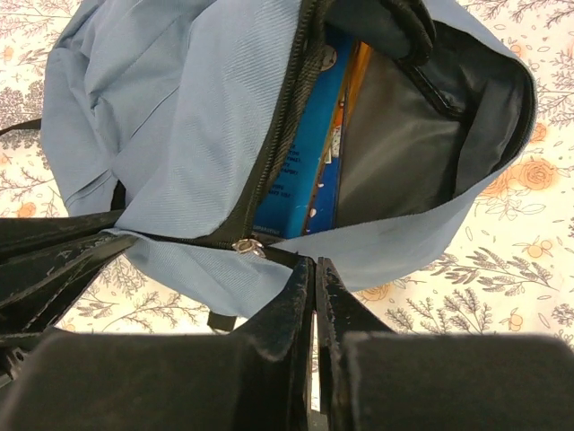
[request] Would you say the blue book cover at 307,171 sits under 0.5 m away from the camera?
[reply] yes
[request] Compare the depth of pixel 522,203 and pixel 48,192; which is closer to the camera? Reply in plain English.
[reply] The nearer to the camera, of pixel 522,203 and pixel 48,192, is pixel 522,203.
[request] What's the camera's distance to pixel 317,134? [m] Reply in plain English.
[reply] By my estimate, pixel 317,134 is 0.228 m from the camera.
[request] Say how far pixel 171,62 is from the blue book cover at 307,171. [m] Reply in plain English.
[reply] The straight-line distance between pixel 171,62 and the blue book cover at 307,171 is 0.135 m.
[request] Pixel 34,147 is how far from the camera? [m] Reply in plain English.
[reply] The camera sees pixel 34,147 at a depth of 0.435 m.
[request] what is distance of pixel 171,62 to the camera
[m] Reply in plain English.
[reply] The depth at pixel 171,62 is 0.279 m.
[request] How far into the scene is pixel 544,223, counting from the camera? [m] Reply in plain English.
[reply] The distance between the lens and pixel 544,223 is 0.313 m.
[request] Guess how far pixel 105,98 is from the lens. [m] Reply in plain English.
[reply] The depth at pixel 105,98 is 0.298 m.
